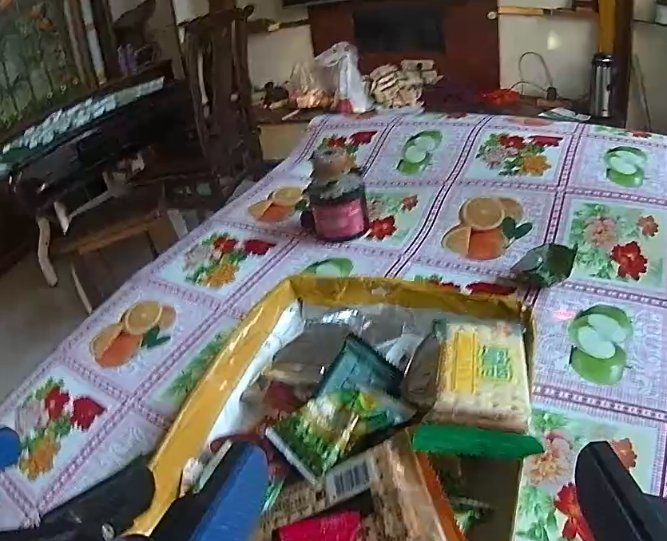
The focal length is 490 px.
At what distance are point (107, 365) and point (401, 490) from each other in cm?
29.4

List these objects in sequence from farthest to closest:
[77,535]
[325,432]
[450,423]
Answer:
1. [325,432]
2. [450,423]
3. [77,535]

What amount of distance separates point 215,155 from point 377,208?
1.223 meters

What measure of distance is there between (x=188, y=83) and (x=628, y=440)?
1873mm

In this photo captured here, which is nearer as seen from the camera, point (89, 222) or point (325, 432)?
point (325, 432)

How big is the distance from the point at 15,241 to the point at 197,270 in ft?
8.759

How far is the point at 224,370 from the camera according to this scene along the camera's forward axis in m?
0.301

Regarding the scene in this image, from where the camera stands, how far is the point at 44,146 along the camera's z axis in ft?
4.835

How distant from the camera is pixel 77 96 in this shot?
110.43 inches

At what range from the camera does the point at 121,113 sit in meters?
1.602

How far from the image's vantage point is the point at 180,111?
1.765 m

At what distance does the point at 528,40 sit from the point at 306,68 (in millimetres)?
1116

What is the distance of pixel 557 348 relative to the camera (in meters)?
0.310

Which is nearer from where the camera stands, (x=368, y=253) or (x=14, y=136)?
(x=368, y=253)

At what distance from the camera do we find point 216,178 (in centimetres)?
160.7

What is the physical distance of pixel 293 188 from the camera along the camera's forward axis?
601 millimetres

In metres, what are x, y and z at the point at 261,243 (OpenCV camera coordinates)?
(-0.074, -0.028, 0.504)

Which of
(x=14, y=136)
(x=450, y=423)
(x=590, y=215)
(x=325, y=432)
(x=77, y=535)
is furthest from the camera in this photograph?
(x=14, y=136)

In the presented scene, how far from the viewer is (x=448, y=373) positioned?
0.235 metres

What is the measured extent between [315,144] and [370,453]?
53.5 centimetres

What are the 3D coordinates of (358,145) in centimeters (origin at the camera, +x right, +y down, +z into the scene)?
(2.9, -16.4, 63.1)

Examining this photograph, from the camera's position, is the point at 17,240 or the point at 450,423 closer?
the point at 450,423

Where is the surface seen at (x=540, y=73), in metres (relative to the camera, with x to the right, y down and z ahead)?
(0.949, -0.972, 2.083)
